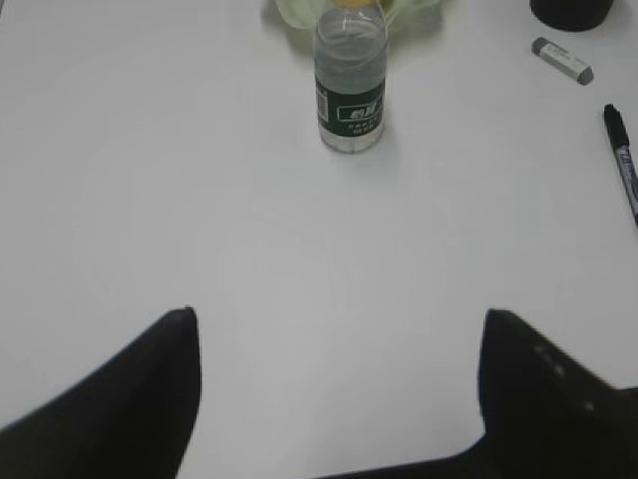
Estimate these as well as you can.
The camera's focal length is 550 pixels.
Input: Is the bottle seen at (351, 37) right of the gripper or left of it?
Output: Right.
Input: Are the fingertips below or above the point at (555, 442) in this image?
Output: The fingertips appear above the point at (555, 442) in the image.
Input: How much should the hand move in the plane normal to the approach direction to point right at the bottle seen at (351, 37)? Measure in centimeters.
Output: 1 centimeter right, 4 centimeters up.
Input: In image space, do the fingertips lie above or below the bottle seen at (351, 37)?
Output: In the camera image, the fingertips are below the bottle seen at (351, 37).
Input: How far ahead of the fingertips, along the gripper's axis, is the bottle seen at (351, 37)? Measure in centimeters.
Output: 31 centimeters.
